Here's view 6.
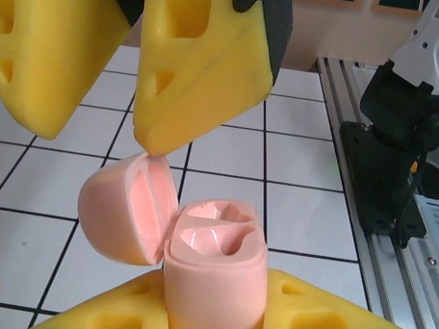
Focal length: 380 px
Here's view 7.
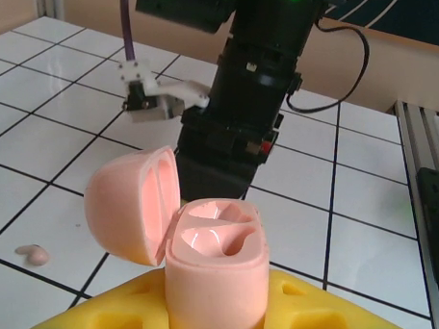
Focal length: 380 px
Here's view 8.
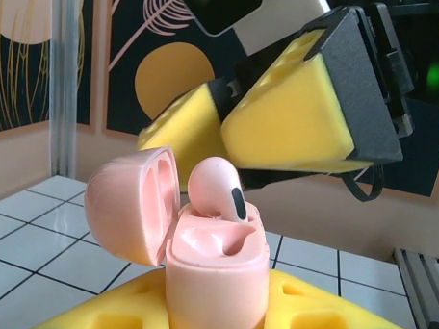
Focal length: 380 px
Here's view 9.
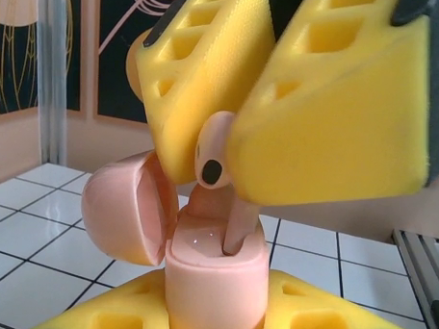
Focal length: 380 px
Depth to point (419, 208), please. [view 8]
698mm
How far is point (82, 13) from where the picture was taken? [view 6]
110mm
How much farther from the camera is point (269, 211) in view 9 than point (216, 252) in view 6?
679mm
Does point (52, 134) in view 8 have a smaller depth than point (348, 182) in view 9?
no
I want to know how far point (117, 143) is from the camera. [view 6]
493mm
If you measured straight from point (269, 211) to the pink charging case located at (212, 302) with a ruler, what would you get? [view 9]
702mm
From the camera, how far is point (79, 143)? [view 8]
863mm
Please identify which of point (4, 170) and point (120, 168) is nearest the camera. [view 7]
point (120, 168)
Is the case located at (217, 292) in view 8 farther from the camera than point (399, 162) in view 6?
no
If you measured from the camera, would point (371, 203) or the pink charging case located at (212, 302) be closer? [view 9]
the pink charging case located at (212, 302)
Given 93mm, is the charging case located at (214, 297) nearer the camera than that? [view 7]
yes
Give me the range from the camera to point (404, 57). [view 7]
665mm
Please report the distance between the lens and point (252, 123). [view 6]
558mm
